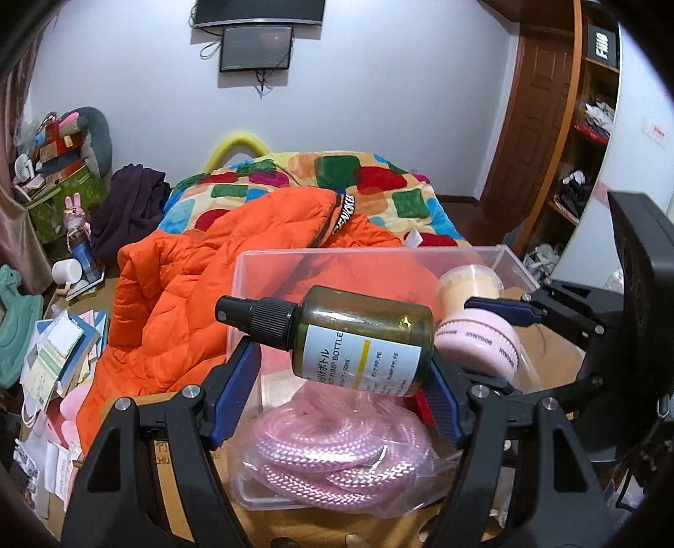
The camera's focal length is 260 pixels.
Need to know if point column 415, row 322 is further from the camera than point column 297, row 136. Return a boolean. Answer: False
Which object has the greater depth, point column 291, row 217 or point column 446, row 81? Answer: Point column 446, row 81
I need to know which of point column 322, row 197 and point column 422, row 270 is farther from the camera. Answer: Point column 322, row 197
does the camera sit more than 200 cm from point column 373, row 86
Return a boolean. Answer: False
